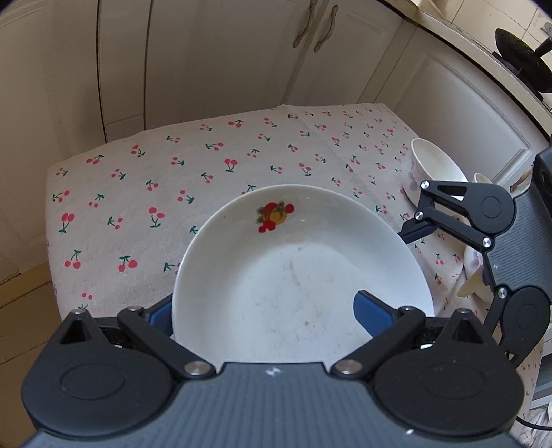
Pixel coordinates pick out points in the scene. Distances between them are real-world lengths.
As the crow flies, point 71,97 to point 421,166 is 51.1 cm.
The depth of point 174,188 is 19.0 cm.
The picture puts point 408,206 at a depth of 27.2 cm.
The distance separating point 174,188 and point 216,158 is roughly 5.3 cm.
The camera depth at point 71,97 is 27.8 cm.
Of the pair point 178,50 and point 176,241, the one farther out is point 178,50.
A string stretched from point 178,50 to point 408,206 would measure 44.2 cm.
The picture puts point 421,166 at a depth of 22.9 cm.
